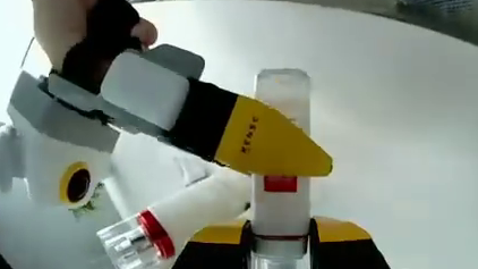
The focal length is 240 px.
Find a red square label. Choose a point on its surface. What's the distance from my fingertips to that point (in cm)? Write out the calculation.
Where the fingertips would meet: pixel (266, 209), depth ≈ 12.4 cm
Red square label: pixel (274, 184), depth ≈ 10.7 cm
Ahead = object depth - fingertip depth = 10.7 - 12.4 = -1.7 cm
Right of the fingertips ≈ 0.4 cm
Down from the fingertips ≈ -1.9 cm
Distance = sqrt(ahead^2 + right^2 + down^2) = sqrt((-1.7)^2 + 0.4^2 + (-1.9)^2) = 2.6 cm
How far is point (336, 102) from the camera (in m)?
0.171
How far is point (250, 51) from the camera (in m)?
0.211
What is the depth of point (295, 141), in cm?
8.6
